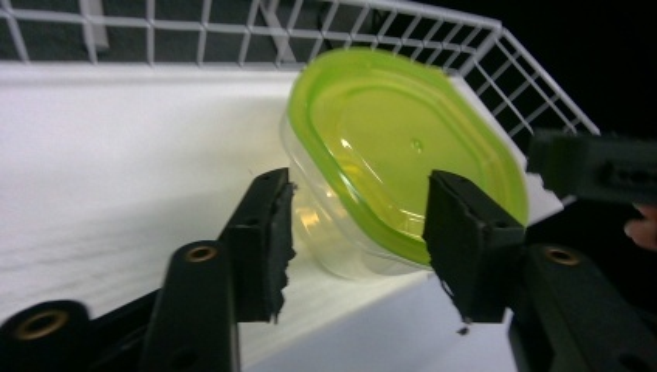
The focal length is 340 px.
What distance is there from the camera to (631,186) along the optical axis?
0.439 feet

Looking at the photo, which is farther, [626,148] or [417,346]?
[417,346]

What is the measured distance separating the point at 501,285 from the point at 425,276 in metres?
0.377

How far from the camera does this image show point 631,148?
0.131 meters

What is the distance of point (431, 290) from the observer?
0.425m

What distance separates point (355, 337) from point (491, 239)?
317 mm

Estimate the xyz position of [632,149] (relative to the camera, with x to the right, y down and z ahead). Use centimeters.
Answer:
(11.9, -1.4, 13.1)

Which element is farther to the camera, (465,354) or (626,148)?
(465,354)

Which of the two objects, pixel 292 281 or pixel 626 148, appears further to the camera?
pixel 292 281

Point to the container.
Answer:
[403, 146]

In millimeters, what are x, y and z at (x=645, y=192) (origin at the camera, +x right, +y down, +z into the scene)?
(126, 3, 133)

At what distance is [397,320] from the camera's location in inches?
15.10

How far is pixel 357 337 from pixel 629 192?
11.17 inches

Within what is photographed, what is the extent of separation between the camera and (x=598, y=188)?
137 mm

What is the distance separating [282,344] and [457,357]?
216 millimetres

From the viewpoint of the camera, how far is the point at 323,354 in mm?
330

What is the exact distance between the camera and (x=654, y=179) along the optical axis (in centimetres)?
13.1

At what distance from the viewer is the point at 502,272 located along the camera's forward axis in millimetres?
74
